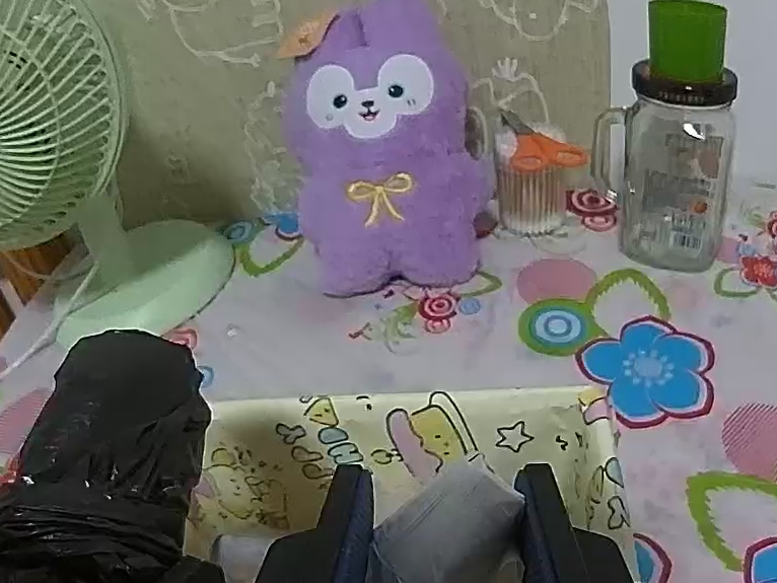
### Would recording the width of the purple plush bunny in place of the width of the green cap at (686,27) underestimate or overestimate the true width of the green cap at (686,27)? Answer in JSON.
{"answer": "overestimate"}

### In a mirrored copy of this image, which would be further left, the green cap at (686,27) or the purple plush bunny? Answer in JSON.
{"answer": "the green cap"}

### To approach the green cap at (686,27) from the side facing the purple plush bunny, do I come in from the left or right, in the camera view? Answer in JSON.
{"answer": "left"}

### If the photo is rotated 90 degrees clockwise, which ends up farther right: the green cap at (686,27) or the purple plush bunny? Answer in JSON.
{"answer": "the green cap"}

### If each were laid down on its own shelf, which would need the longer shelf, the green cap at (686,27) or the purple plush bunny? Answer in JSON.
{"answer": "the purple plush bunny"}

